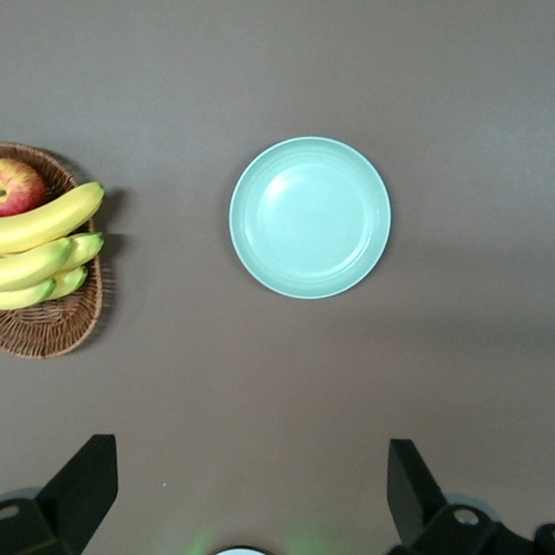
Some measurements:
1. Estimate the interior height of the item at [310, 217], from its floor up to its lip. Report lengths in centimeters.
2
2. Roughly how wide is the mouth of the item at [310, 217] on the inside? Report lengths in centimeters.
19
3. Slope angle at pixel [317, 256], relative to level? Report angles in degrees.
6
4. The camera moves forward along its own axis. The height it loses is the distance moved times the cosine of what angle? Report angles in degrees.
12
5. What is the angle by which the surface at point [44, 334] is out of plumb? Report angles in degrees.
61
